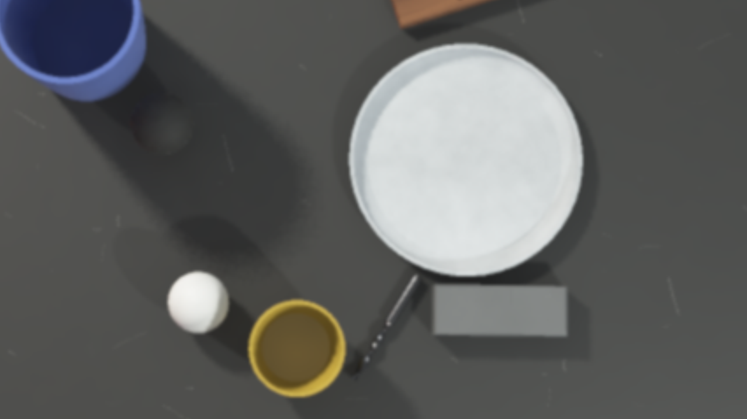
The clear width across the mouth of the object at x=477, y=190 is 14 centimetres.
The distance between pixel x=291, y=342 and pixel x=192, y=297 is 7 centimetres.
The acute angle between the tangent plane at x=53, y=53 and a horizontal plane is 0°.
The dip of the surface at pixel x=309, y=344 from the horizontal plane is 0°.
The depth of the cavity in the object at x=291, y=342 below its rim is 4 centimetres.
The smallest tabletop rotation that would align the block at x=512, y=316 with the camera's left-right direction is 0°.
